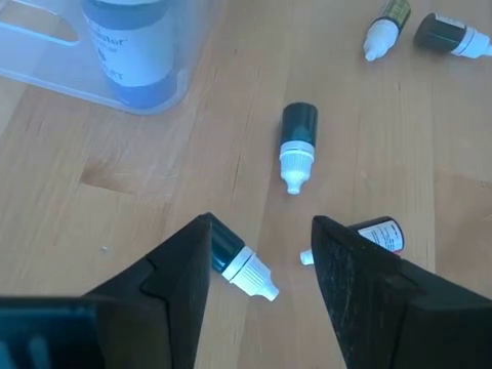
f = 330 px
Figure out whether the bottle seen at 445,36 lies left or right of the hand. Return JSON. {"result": "right"}
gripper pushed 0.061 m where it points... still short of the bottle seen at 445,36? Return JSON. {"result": true}
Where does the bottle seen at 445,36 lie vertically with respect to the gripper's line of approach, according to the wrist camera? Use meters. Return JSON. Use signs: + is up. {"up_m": 0.071}
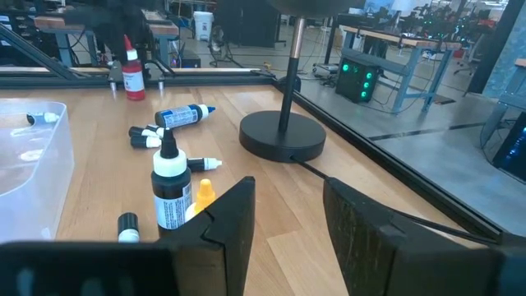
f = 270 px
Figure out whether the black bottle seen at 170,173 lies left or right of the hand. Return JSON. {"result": "left"}
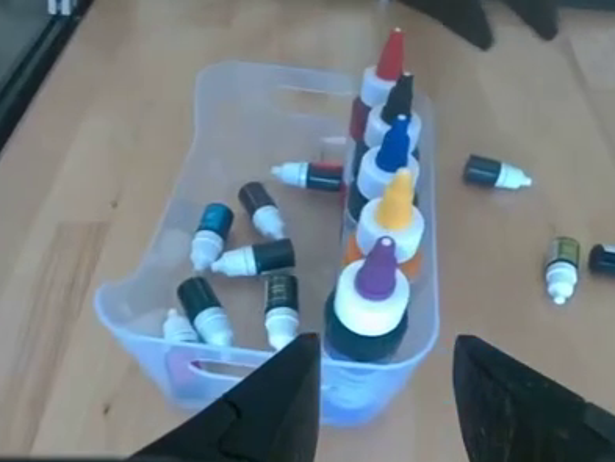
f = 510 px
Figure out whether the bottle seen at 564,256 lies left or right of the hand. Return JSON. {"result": "right"}
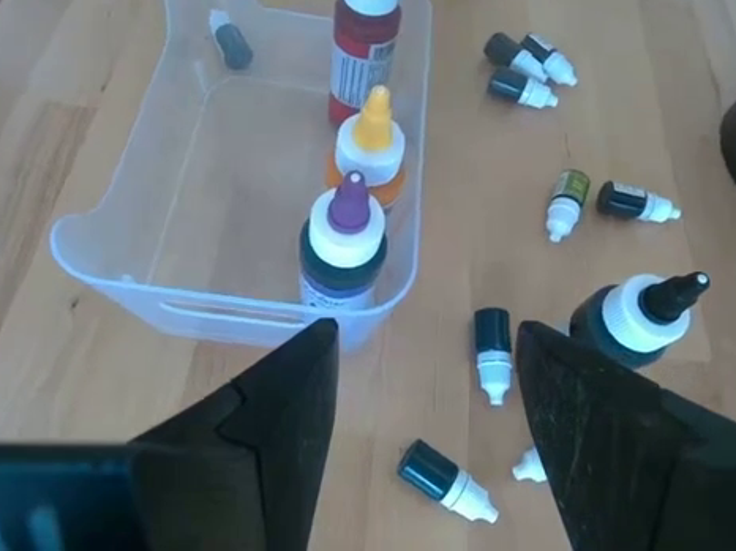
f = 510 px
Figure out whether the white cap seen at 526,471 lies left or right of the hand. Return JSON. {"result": "right"}
